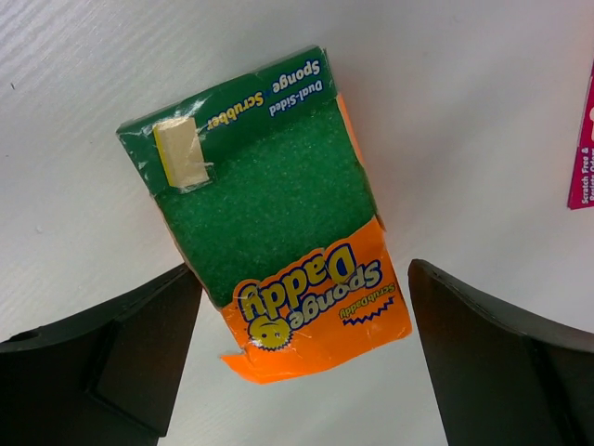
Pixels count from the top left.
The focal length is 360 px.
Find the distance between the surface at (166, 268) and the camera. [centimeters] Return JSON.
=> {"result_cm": 18.1}
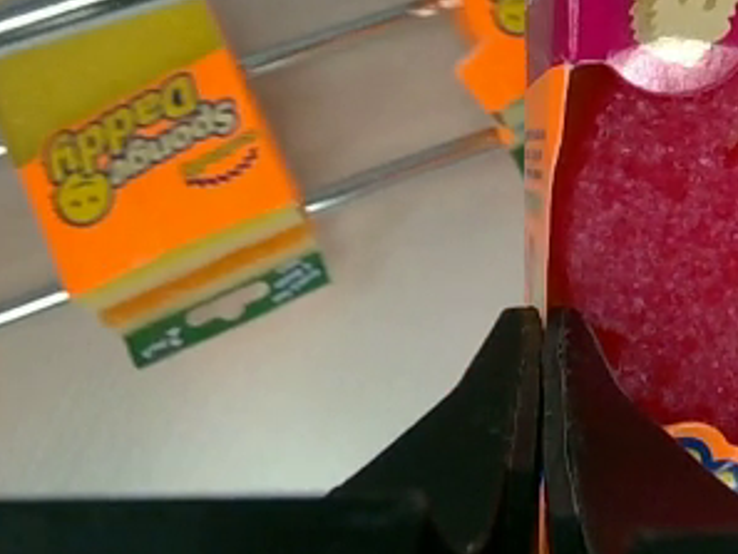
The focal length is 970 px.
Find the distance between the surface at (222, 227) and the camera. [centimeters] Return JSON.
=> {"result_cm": 29.5}
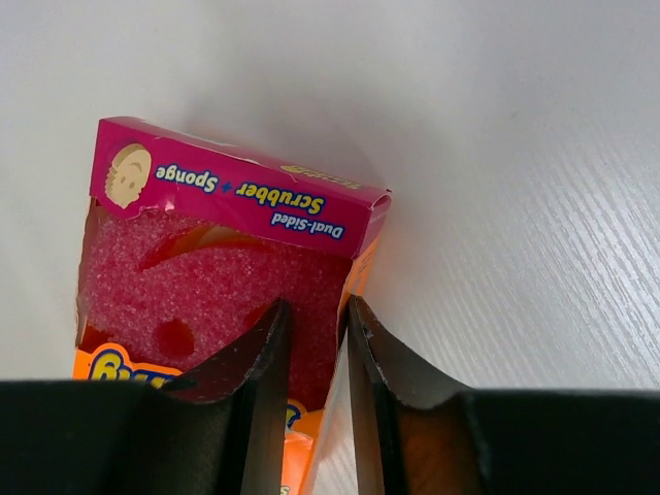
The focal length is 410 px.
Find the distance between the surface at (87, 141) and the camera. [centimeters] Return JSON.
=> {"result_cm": 20.6}
